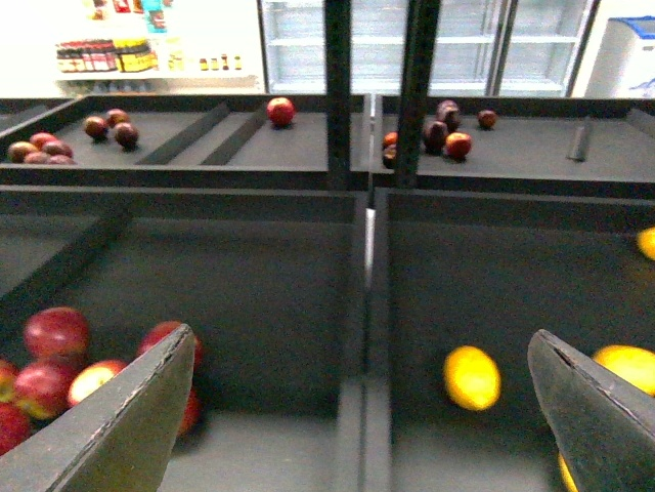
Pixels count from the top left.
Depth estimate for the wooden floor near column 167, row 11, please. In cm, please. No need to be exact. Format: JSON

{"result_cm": null}

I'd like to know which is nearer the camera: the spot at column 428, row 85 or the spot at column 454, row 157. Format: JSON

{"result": "spot at column 428, row 85"}

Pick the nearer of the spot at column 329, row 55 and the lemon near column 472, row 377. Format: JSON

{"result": "lemon near column 472, row 377"}

